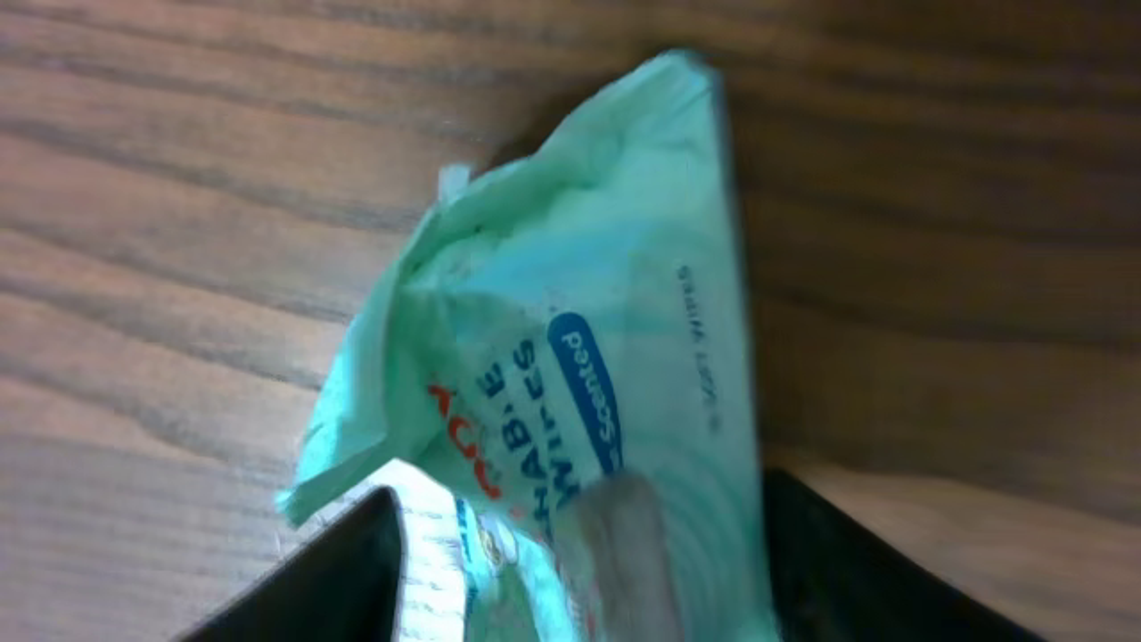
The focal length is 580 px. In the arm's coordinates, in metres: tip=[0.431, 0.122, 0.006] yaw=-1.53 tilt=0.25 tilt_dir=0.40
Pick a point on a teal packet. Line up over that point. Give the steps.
Teal packet: pixel (541, 373)
Going straight down, the gripper lands at: (564, 531)
Error right in the image ≈ -0.002 m
Error up in the image ≈ 0.031 m
Image right, in the arm's axes = (cos(yaw), sin(yaw)) = (cos(-1.53), sin(-1.53)) = (0.041, -0.999)
Image up, in the arm's axes = (-sin(yaw), cos(yaw)) = (0.999, 0.041)
Move = error right * image right + error up * image up = -0.002 * (0.041, -0.999) + 0.031 * (0.999, 0.041) = (0.031, 0.003) m
New position = tip + move = (0.431, 0.122) + (0.031, 0.003) = (0.462, 0.125) m
Distance to move = sqrt(0.031^2 + 0.003^2) = 0.031 m
Lined up already (within 0.02 m)? 0.031 >= 0.02, so no
